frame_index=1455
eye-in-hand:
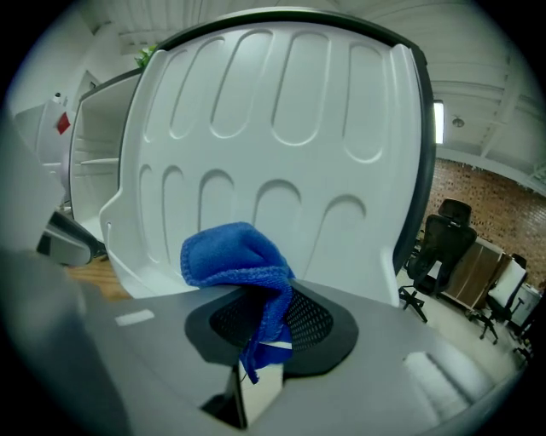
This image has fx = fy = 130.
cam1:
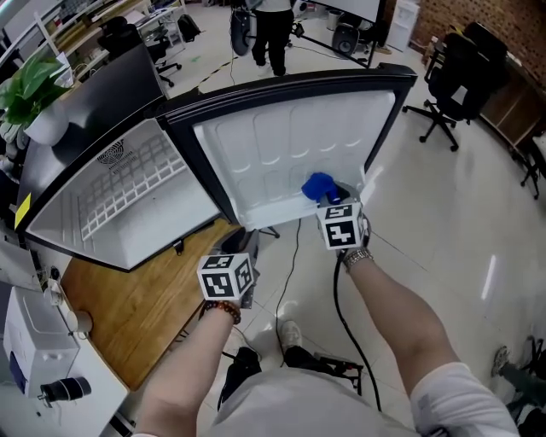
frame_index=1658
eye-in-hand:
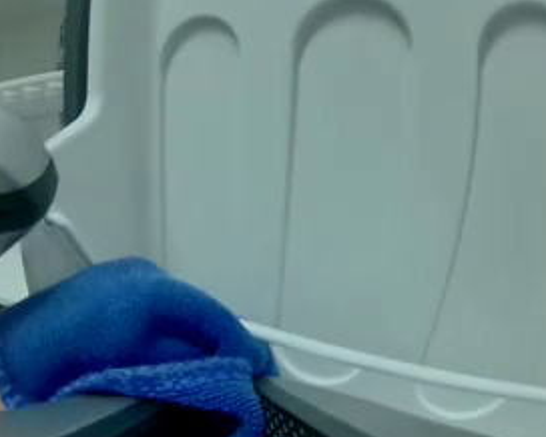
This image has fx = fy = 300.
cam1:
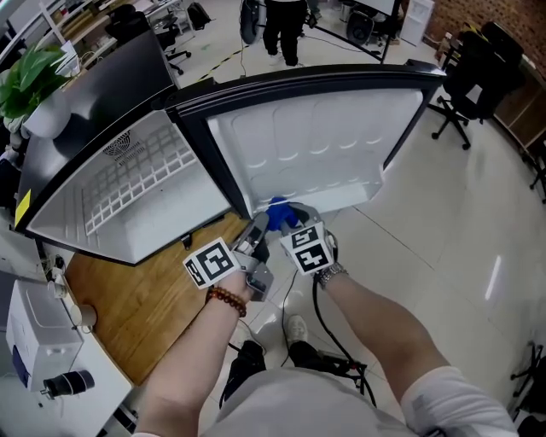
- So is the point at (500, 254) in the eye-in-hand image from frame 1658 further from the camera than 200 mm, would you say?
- no
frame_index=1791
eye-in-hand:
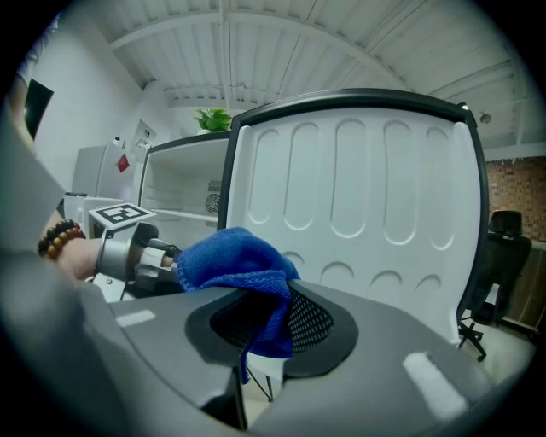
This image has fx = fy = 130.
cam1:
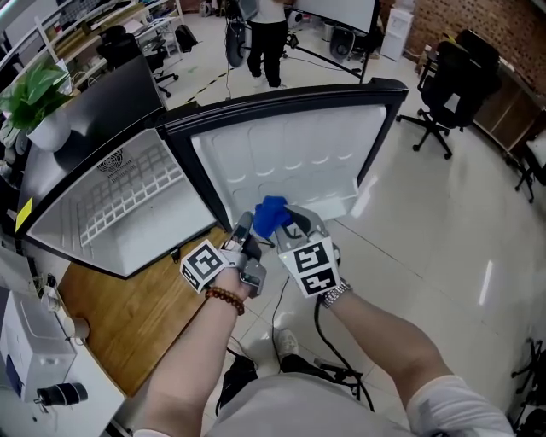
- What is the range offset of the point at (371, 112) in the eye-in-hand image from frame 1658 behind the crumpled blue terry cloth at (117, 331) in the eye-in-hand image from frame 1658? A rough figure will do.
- Close to 32 mm.
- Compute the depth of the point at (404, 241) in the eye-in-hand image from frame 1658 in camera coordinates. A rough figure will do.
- Maybe 103 mm.
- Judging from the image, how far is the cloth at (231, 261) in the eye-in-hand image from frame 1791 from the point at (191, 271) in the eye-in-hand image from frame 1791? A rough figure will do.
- My estimate is 26 mm.
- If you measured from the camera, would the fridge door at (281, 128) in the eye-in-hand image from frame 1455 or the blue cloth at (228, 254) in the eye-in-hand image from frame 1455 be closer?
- Going with the blue cloth.
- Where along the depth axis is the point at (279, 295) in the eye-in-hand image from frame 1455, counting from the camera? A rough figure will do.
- The point at (279, 295) in the eye-in-hand image from frame 1455 sits about 71 mm away.
